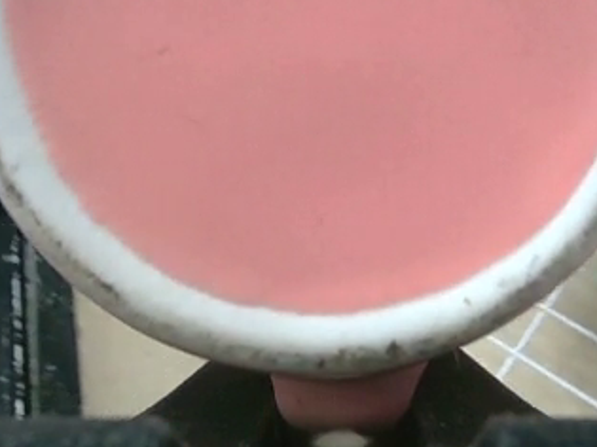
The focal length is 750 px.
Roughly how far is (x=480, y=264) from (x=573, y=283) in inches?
14.05

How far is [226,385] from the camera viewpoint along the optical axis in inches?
3.57

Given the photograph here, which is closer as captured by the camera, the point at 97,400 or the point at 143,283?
the point at 143,283

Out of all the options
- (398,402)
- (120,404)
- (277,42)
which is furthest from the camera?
(120,404)

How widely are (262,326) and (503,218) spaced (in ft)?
0.07

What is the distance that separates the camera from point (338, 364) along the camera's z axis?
63 mm

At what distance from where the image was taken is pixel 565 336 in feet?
1.24

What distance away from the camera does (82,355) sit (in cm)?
47.6

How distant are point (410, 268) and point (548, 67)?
0.78 inches

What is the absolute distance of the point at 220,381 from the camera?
3.64 inches

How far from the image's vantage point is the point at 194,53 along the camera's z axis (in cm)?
5.9

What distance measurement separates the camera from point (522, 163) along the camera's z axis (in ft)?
0.20

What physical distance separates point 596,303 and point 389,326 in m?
0.35

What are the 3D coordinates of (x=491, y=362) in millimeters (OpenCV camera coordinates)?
(101, 72, 383)

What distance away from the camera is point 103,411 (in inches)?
17.76

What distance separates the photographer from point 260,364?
0.209 feet

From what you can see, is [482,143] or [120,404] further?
[120,404]

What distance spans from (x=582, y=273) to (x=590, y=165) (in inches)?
14.07

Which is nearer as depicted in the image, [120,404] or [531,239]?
[531,239]

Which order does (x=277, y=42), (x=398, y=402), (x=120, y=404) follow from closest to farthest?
1. (x=277, y=42)
2. (x=398, y=402)
3. (x=120, y=404)

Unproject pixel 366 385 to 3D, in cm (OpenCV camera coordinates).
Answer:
(0.7, 1.7, 7.9)

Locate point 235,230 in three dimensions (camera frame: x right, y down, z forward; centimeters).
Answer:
(-0.5, 0.1, 6.1)

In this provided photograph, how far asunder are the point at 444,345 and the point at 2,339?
48.3 cm
